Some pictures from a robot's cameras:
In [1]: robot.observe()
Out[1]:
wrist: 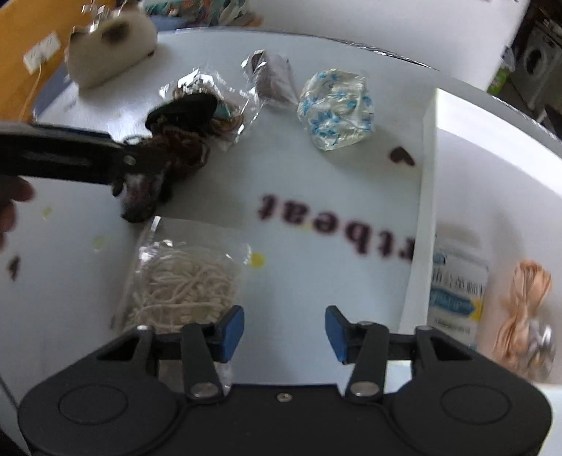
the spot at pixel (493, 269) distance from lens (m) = 0.192
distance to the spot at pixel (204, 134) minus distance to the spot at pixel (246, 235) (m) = 0.043
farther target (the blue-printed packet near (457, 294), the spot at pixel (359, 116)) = spot at pixel (359, 116)
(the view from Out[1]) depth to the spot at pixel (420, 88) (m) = 0.319
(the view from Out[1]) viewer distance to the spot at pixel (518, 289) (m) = 0.157
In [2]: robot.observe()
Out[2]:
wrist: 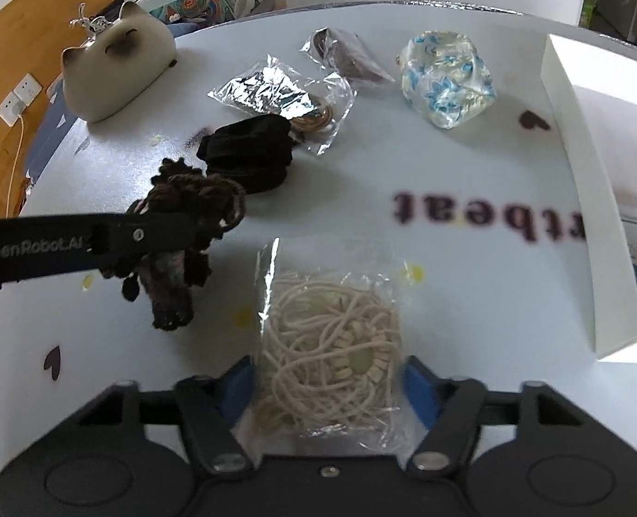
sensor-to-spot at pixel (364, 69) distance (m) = 0.272
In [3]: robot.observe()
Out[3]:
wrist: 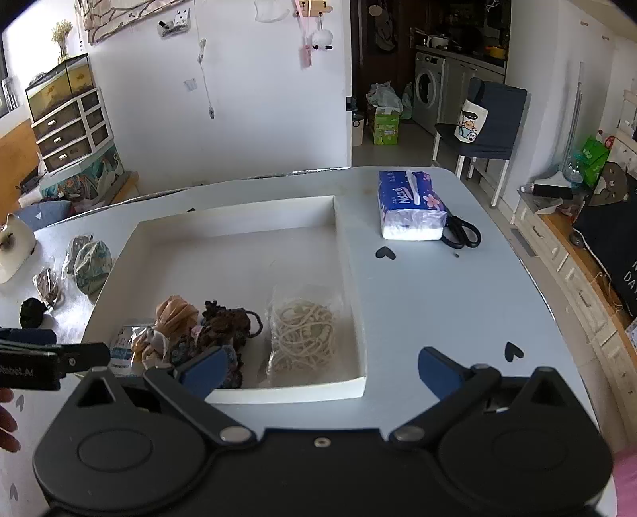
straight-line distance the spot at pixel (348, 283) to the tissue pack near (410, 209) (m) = 0.142
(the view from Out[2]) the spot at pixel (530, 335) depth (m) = 0.161
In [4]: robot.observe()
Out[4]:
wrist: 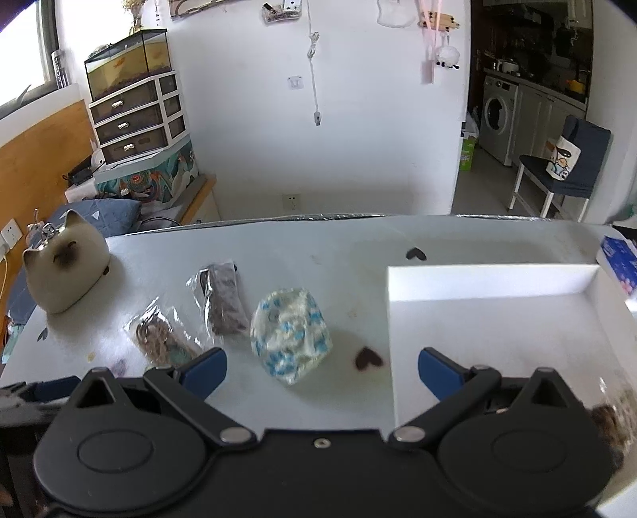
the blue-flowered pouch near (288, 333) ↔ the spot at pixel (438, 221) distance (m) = 0.314
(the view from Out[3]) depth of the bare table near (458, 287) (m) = 0.355
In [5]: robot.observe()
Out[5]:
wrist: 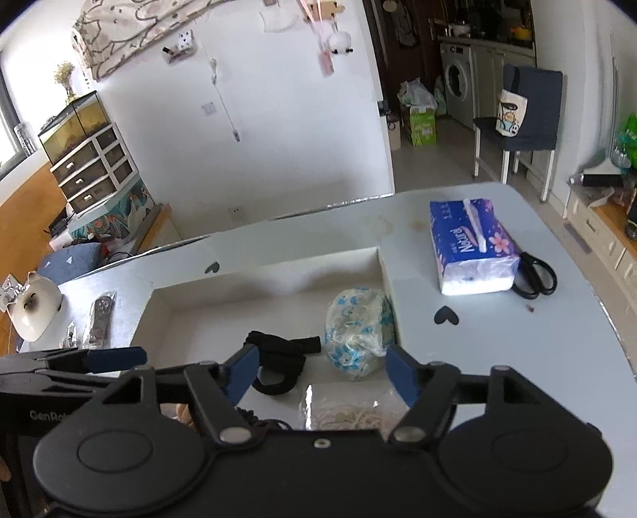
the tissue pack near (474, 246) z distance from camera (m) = 0.285
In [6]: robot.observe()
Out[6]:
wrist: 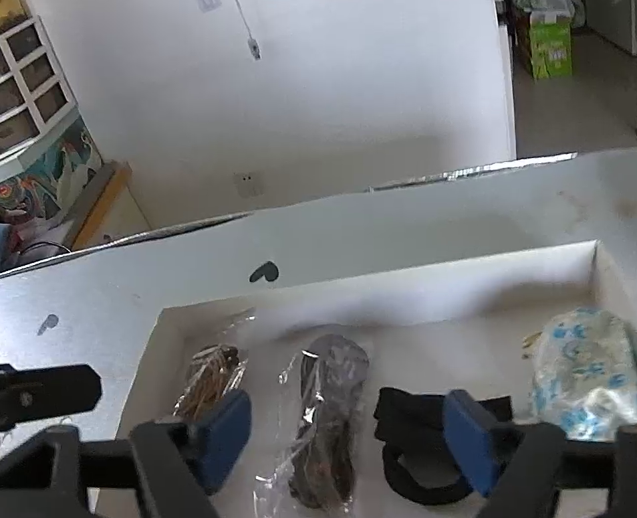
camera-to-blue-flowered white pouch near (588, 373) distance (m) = 0.230
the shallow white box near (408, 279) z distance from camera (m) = 0.330
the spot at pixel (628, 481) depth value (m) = 0.062
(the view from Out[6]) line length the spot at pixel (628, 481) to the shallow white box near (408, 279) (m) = 0.270
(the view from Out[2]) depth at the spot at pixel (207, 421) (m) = 0.069
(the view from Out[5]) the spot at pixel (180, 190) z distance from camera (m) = 1.307
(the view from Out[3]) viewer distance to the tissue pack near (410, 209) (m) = 0.383
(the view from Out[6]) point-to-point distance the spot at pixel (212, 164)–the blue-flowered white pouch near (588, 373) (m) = 1.306
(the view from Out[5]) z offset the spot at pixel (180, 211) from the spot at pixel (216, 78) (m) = 0.452
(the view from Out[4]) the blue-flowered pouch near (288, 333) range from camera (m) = 0.262
